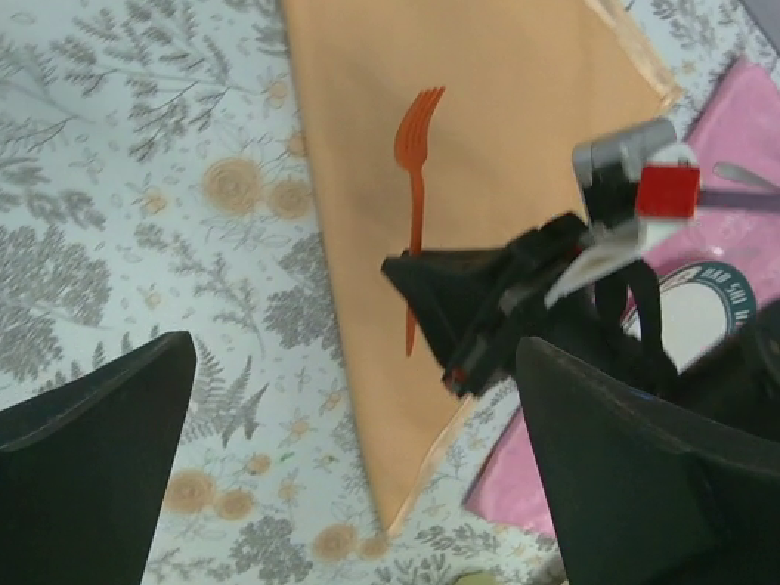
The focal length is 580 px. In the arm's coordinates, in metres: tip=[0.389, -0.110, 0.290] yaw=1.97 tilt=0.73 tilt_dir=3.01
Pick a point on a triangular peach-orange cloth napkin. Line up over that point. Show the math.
Triangular peach-orange cloth napkin: pixel (489, 9)
Going straight down, the gripper lands at: (193, 210)
Error right in the picture ≈ 0.216 m
Error up in the picture ≈ 0.137 m
Picture right, in the arm's axes = (cos(yaw), sin(yaw)) = (cos(1.97), sin(1.97)) = (-0.389, 0.921)
Picture up, in the arm's axes = (-sin(yaw), cos(yaw)) = (-0.921, -0.389)
Move = error right × picture right + error up × picture up = 0.216 × (-0.389, 0.921) + 0.137 × (-0.921, -0.389) = (-0.210, 0.146) m
New position = tip + move = (0.389, -0.110) + (-0.210, 0.146) = (0.179, 0.036) m
Distance to move = √((-0.210)² + 0.146²) = 0.256 m
Lined up to begin with (within 0.02 m)? 0.256 ≥ 0.02, so no
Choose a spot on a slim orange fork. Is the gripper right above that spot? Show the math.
Slim orange fork: pixel (414, 130)
Going straight down, the gripper lands at: (193, 210)
Error right in the picture ≈ 0.105 m
Error up in the picture ≈ 0.052 m
Picture right, in the arm's axes = (cos(yaw), sin(yaw)) = (cos(1.97), sin(1.97)) = (-0.389, 0.921)
Picture up, in the arm's axes = (-sin(yaw), cos(yaw)) = (-0.921, -0.389)
Move = error right × picture right + error up × picture up = 0.105 × (-0.389, 0.921) + 0.052 × (-0.921, -0.389) = (-0.089, 0.076) m
New position = tip + move = (0.389, -0.110) + (-0.089, 0.076) = (0.300, -0.034) m
Distance to move = √((-0.089)² + 0.076²) = 0.117 m
Lined up (within 0.02 m)? 0.117 ≥ 0.02, so no
